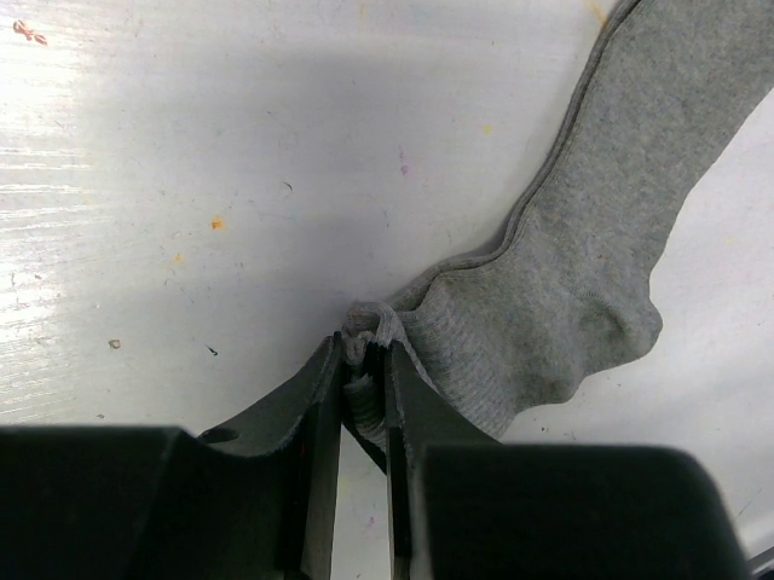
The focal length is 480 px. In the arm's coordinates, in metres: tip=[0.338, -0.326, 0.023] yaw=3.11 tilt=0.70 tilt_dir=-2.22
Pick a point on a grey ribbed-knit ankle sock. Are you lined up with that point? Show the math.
Grey ribbed-knit ankle sock: at (506, 329)
Where the gripper would land if lowered straight down: (366, 349)
Error right in the picture ~ 0.059 m
Error up in the picture ~ -0.005 m (as if seen from straight overhead; perspective puts the point's pixel above the landing spot)
Picture right, in the arm's axes = (cos(yaw), sin(yaw)) = (cos(3.11), sin(3.11)) = (-1.000, 0.032)
Picture up, in the arm's axes = (-sin(yaw), cos(yaw)) = (-0.032, -1.000)
Move = error right * picture right + error up * picture up = 0.059 * (-1.000, 0.032) + (-0.005) * (-0.032, -1.000) = (-0.059, 0.007) m
Target = tip + move = (0.338, -0.326) + (-0.059, 0.007) = (0.279, -0.319) m
Distance to move = sqrt((-0.059)**2 + 0.007**2) = 0.059 m
Lined up (within 0.02 m)? 0.059 >= 0.02, so no
